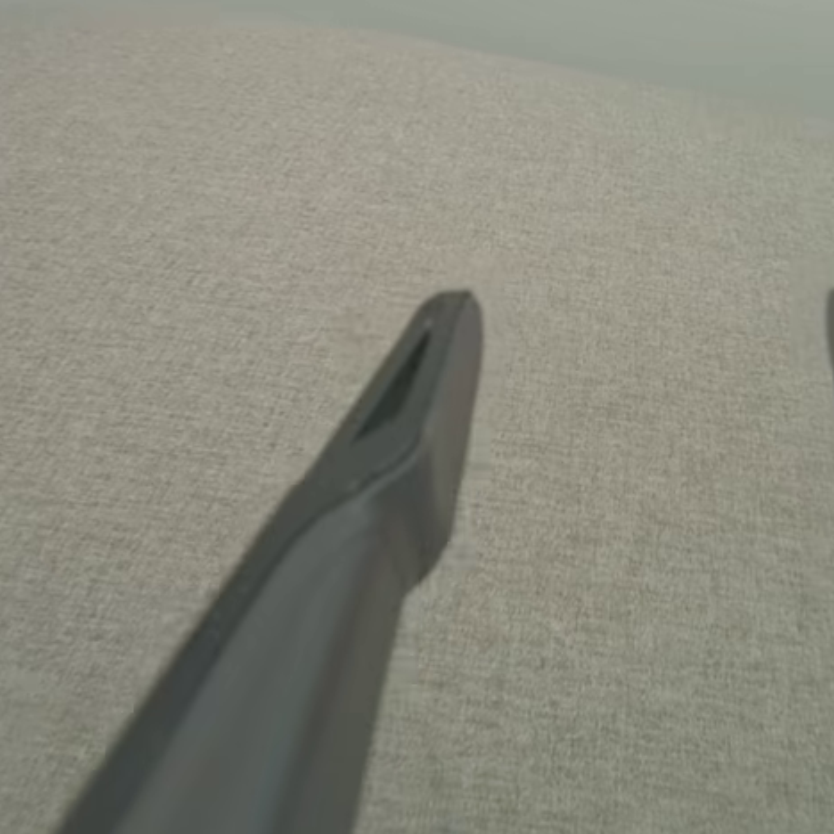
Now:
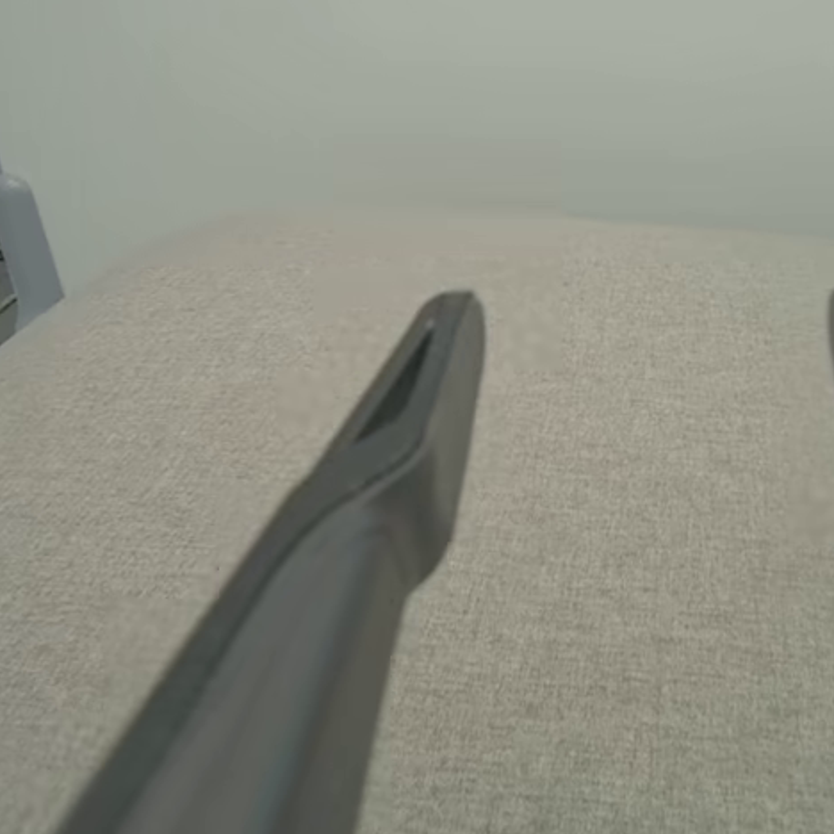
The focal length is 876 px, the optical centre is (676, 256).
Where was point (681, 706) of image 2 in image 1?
[486, 525]
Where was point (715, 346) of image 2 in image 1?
[574, 184]
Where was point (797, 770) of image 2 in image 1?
[593, 590]
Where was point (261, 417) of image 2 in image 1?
[68, 208]
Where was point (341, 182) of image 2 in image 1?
out of view
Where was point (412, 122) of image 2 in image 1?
out of view
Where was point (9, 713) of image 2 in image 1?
out of view
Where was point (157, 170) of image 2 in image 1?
out of view
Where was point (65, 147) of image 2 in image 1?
out of view
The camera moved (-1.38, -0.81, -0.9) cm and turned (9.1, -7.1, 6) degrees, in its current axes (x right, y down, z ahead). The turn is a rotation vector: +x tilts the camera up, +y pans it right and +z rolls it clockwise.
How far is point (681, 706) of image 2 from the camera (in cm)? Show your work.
Same point in image 1: (486, 525)
Lens distortion: small
With the camera's turn undone = (486, 525) rotated by (-9.1, 7.1, -6) degrees = (626, 694)
Disparity in x = 626 − 681 = -55 px
Pixels from centre = 626 − 676 = -50 px
Depth = (focal length × move right − pixels from centre × move ahead) ÷ disparity = (876 × (-1.38) − (-50) × (-0.9)) ÷ (-55) = (-1208.88 − 45) ÷ (-55) = -1253.88 ÷ (-55) = 22.8 cm
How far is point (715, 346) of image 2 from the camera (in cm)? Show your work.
Same point in image 1: (574, 184)
Lens distortion: small
With the camera's turn undone = (574, 184) rotated by (-9.1, 7.1, -6) degrees = (683, 329)
Disparity in x = 683 − 715 = -32 px
Pixels from centre = 683 − 676 = 7 px
Depth = (focal length × move right − pixels from centre × move ahead) ÷ disparity = (876 × (-1.38) − 7 × (-0.9)) ÷ (-32) = (-1208.88 − (-6.3)) ÷ (-32) = -1202.58 ÷ (-32) = 37.6 cm
